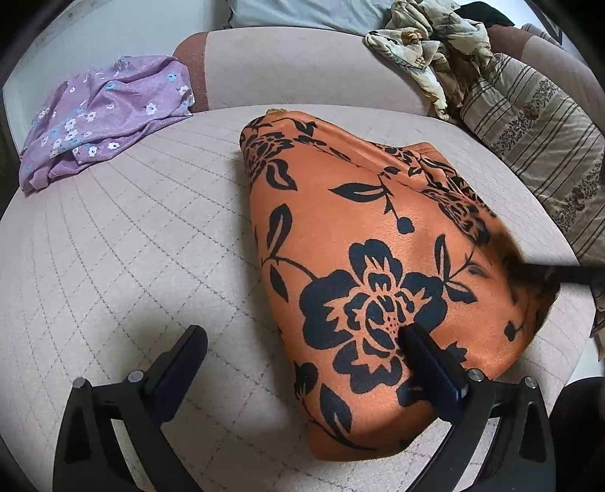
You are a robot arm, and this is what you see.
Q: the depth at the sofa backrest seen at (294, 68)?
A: Depth: 39.5 cm.
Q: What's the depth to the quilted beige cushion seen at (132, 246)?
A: Its depth is about 16.5 cm.
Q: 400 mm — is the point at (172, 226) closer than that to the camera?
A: Yes
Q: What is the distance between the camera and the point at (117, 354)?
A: Roughly 11.1 cm from the viewpoint.
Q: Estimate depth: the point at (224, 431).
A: It's roughly 9.6 cm from the lens.
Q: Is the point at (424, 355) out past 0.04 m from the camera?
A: Yes
